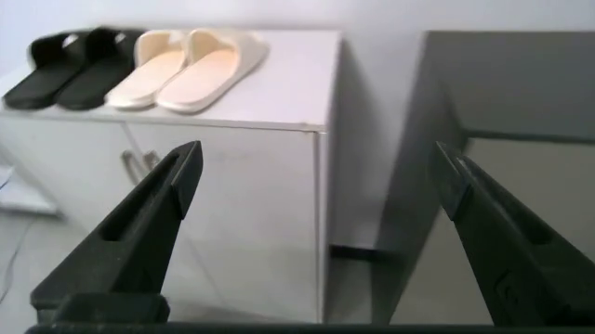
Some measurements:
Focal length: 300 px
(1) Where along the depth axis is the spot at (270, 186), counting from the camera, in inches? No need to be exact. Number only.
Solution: 21
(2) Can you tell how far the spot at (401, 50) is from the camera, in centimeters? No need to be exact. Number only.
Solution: 63
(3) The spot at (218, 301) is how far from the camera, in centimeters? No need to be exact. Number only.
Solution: 101
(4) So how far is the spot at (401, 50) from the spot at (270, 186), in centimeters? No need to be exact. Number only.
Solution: 39
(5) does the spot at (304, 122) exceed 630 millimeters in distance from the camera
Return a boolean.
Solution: false
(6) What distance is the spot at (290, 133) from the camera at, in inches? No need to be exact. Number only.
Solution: 17
